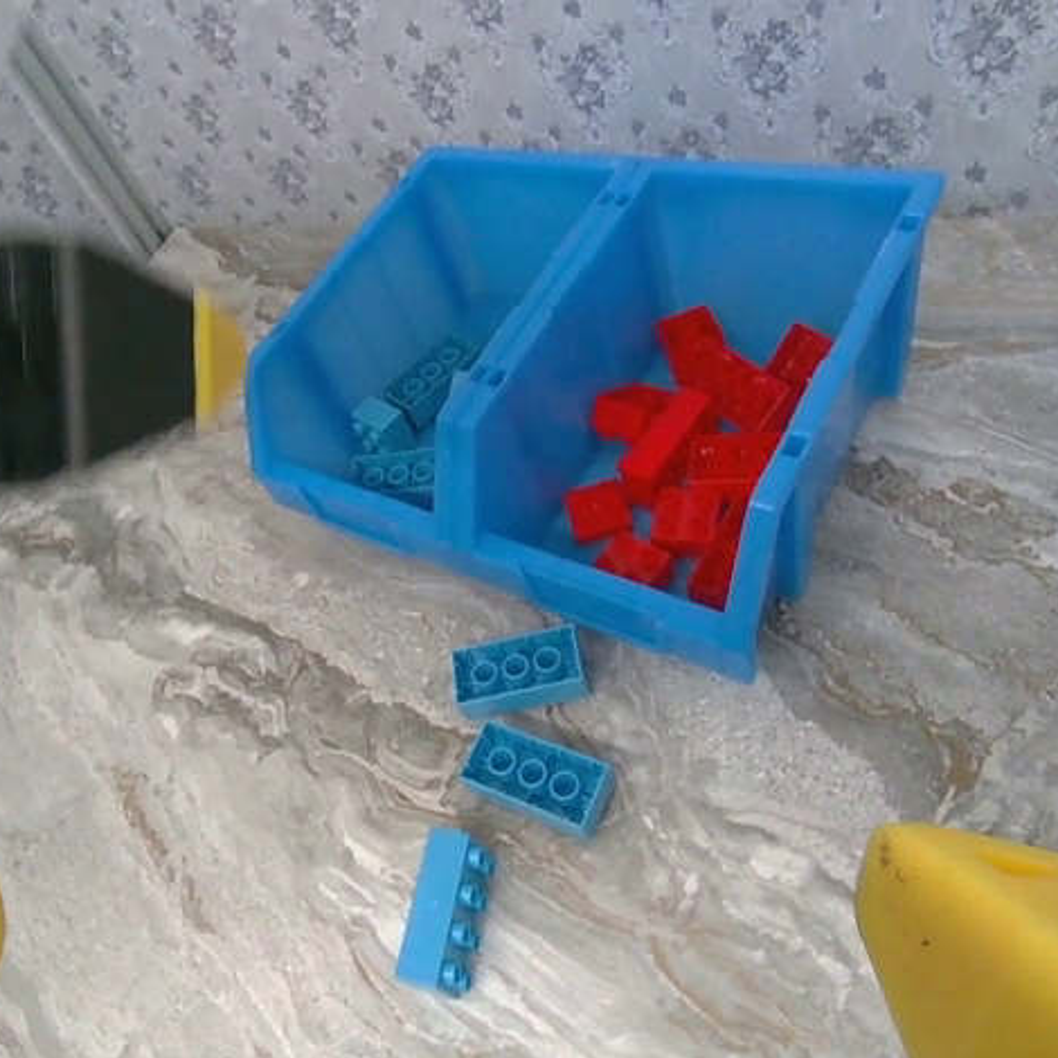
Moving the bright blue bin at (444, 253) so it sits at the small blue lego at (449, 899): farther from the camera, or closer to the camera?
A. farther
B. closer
B.
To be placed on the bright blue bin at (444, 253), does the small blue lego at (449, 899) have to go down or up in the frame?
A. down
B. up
B.
